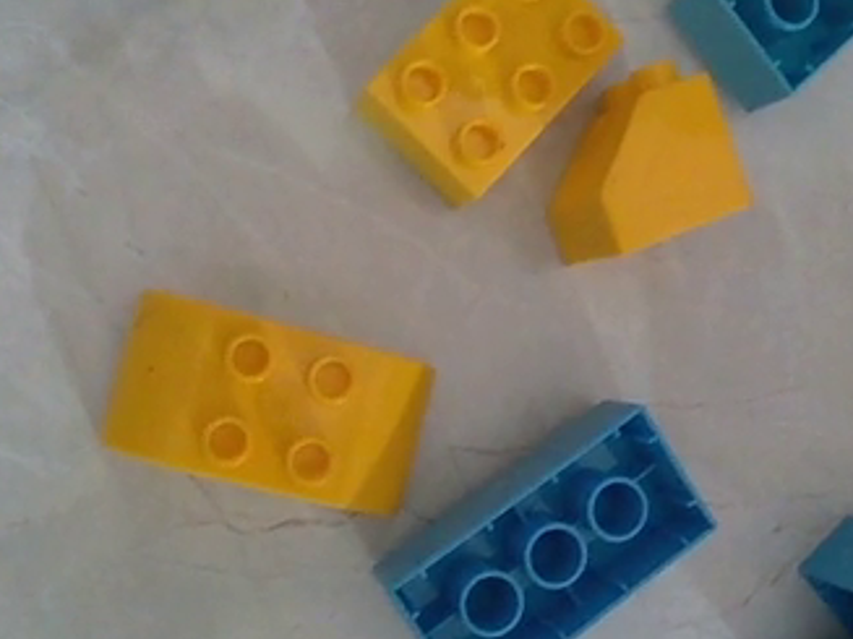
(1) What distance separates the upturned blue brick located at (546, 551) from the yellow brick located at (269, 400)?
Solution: 0.066 m
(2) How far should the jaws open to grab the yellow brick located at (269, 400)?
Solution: 0.032 m
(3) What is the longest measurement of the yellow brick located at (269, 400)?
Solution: 0.061 m
